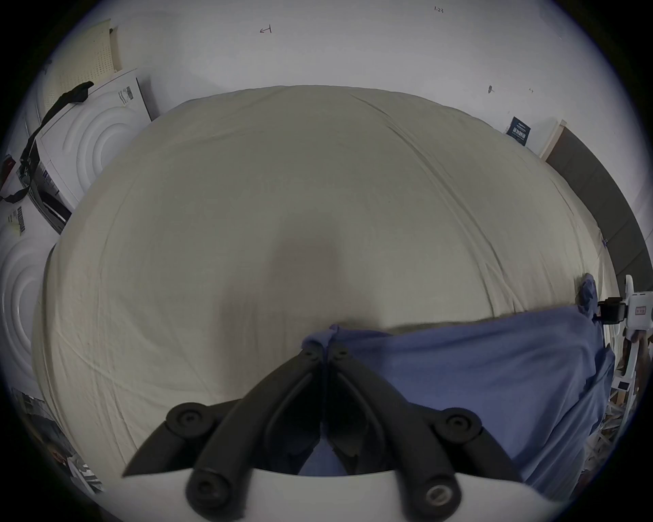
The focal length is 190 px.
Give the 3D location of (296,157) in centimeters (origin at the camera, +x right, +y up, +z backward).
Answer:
(-3.6, 12.2, -20.2)

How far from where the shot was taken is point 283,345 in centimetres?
11.0

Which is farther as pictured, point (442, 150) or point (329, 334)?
point (442, 150)

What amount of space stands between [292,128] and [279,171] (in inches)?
4.82

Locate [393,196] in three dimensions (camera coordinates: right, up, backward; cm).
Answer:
(6.5, 6.4, -17.5)

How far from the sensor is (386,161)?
207 mm

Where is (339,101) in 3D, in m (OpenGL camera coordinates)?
(0.029, 0.368, -0.342)

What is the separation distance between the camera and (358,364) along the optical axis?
81mm

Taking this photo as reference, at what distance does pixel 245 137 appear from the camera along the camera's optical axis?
0.23m

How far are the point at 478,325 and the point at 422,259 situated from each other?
72 millimetres

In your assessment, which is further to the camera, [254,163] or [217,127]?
[217,127]

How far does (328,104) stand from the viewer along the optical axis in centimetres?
32.1

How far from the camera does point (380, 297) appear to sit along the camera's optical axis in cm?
12.7

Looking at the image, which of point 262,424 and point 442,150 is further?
point 442,150

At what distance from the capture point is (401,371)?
0.11 meters

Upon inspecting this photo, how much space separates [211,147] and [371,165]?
234 millimetres

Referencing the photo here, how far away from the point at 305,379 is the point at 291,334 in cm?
4.1

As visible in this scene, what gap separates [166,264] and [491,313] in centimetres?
28.3

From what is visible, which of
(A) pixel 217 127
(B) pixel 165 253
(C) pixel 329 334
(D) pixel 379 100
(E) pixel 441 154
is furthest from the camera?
(D) pixel 379 100

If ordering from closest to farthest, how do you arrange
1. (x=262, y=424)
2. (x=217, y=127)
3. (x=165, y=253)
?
(x=262, y=424), (x=165, y=253), (x=217, y=127)

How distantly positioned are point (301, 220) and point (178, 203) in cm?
14.7

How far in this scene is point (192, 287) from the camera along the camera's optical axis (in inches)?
4.87

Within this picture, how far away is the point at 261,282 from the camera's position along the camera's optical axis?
129 millimetres
